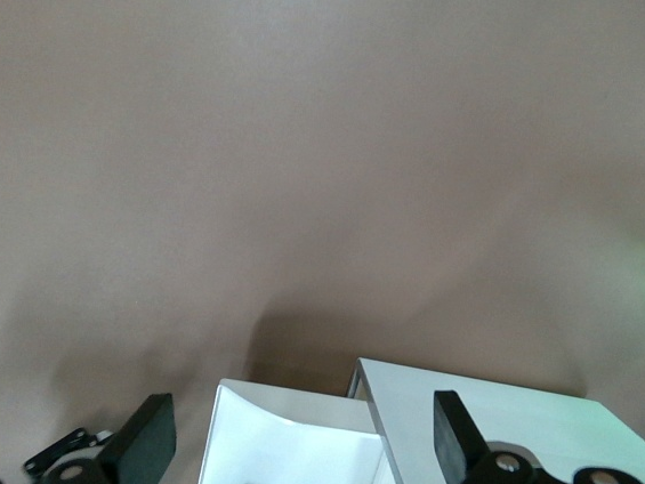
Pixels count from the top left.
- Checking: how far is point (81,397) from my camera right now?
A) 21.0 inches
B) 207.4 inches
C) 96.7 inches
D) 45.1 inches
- A
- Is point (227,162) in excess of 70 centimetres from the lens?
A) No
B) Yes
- A
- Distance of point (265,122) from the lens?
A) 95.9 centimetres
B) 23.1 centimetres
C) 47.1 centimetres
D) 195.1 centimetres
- C
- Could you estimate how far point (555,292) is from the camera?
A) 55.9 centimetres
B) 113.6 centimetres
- A
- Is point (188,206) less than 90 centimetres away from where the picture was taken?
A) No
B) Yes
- B
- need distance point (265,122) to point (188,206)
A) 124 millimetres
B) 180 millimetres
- A
